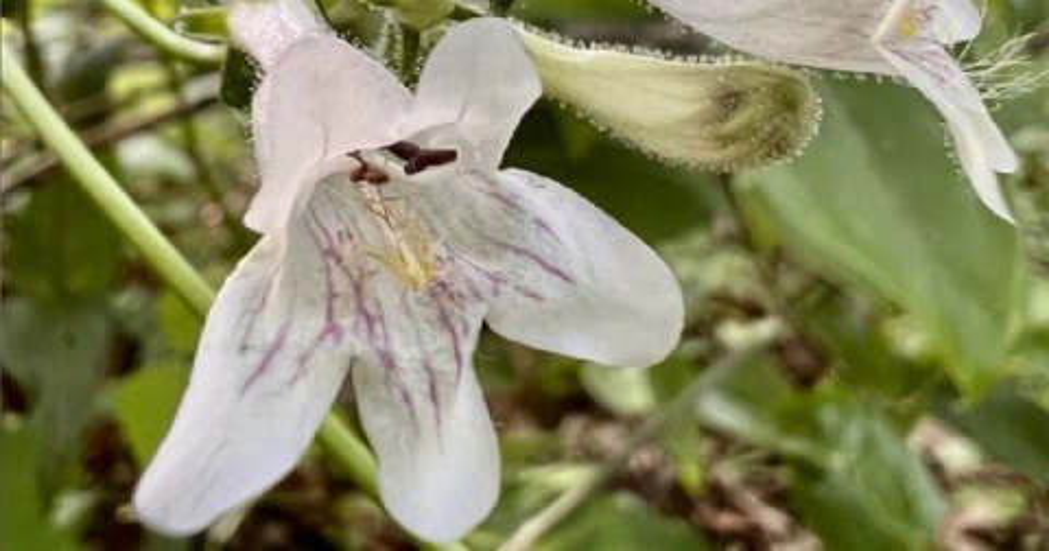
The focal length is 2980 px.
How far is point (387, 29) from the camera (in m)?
0.119
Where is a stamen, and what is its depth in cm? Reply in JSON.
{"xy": [396, 237], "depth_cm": 12.6}
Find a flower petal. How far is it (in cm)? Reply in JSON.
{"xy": [248, 394], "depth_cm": 11.2}
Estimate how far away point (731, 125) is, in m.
0.117
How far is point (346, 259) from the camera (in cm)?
12.4
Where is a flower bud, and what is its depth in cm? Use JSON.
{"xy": [682, 103], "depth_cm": 11.8}
